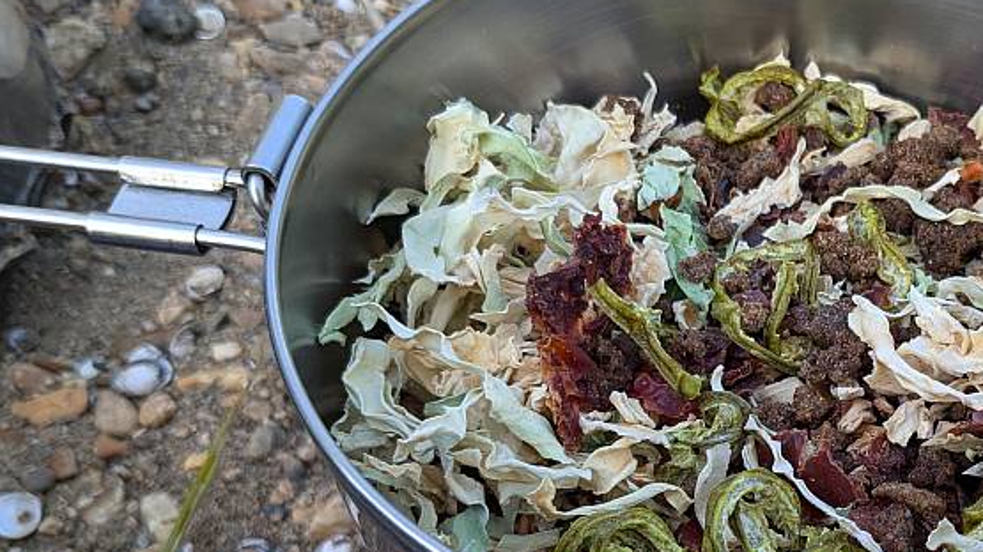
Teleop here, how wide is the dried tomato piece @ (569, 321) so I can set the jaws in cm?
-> 1.7 cm
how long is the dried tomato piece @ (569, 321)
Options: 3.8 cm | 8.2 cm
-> 3.8 cm
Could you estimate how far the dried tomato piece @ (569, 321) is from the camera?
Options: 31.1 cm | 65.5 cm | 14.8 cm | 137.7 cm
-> 31.1 cm
